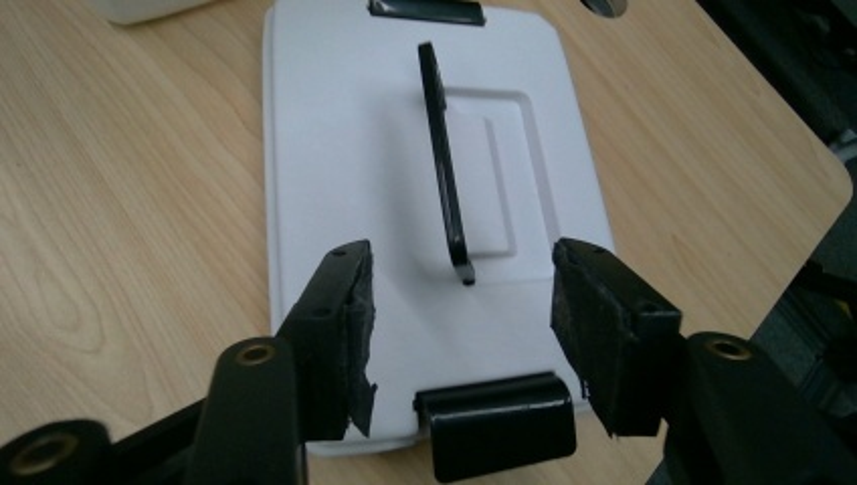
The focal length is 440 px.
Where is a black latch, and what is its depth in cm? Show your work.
Pixel: (496, 419)
Edge pixels: (432, 437), (572, 407)
Size in pixels = sqrt((572 - 432)**2 + (437 - 407)**2) = 143 px
True size ~ 6.0 cm
Depth = focal length * true size / size in pixels = 440 * 6.0 / 143 = 18.5 cm
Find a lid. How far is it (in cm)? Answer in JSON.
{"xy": [354, 152], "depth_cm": 21.1}
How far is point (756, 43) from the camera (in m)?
1.366
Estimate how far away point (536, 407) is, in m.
0.180
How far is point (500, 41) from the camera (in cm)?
25.6
